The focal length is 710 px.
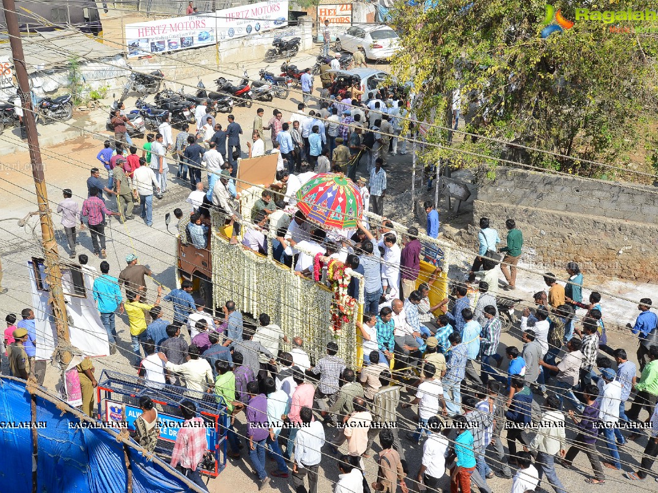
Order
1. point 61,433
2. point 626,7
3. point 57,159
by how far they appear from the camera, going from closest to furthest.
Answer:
point 61,433, point 626,7, point 57,159

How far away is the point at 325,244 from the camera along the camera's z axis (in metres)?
11.3

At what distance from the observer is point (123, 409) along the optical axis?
8713mm

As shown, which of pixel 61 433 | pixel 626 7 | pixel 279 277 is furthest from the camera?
pixel 626 7

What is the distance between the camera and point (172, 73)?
2425 centimetres

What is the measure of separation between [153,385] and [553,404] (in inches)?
189

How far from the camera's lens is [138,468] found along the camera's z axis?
679 cm

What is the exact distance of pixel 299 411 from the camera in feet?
27.9

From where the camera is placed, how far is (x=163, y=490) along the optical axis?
6.77 m

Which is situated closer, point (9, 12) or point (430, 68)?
point (9, 12)

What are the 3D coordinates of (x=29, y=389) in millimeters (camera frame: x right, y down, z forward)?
(-2977, 1424, 7026)

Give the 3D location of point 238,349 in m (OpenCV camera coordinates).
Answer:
(-1.19, 1.35, 9.31)

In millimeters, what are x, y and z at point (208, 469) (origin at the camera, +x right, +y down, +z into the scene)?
(-1482, 2748, 8752)

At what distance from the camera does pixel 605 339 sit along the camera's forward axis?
10.8 metres

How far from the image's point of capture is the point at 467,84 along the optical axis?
1404 centimetres

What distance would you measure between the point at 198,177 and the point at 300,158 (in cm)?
261

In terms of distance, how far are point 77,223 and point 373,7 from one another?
21.0m

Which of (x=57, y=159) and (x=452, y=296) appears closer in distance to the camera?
(x=452, y=296)

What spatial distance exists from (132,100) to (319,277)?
14.9m

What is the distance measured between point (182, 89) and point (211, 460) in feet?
54.6

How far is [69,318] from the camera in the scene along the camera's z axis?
10256 mm

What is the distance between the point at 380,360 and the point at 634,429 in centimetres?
345
